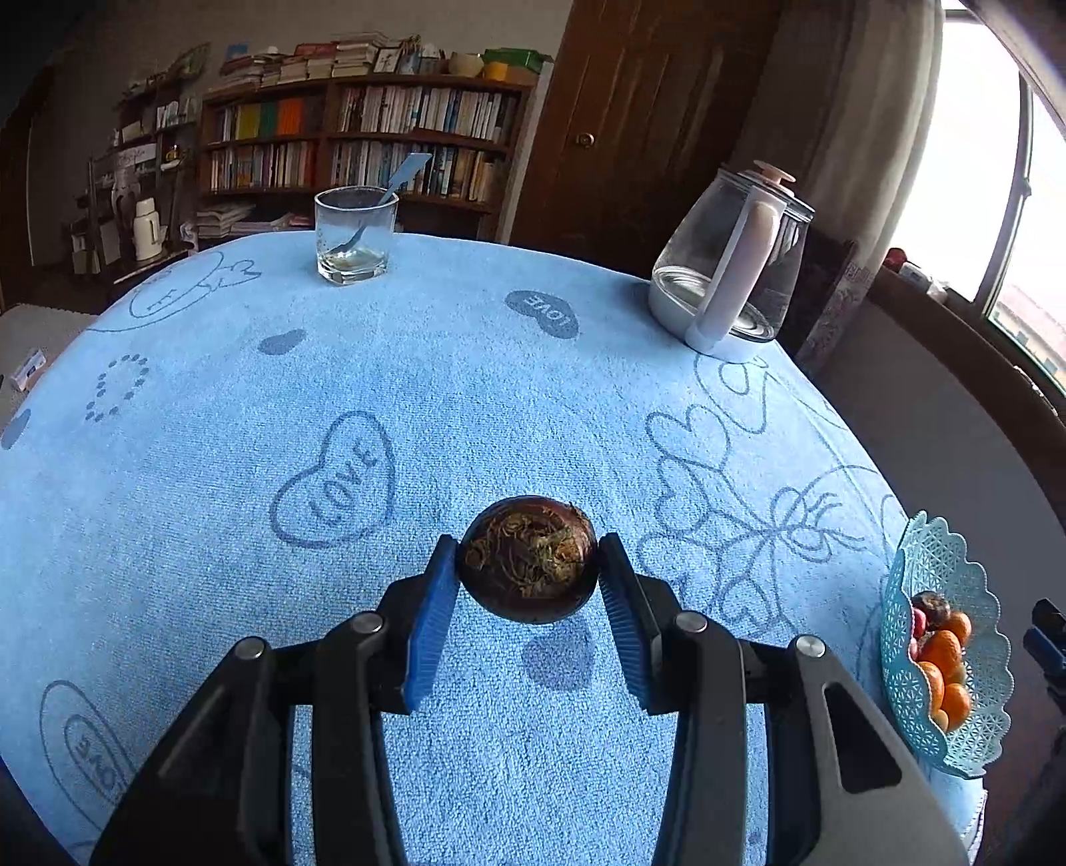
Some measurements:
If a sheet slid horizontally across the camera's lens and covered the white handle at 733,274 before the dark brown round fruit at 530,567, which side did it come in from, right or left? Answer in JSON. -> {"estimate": "right"}
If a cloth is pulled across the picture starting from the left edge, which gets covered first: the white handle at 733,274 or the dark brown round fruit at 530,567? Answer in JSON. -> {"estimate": "the dark brown round fruit"}
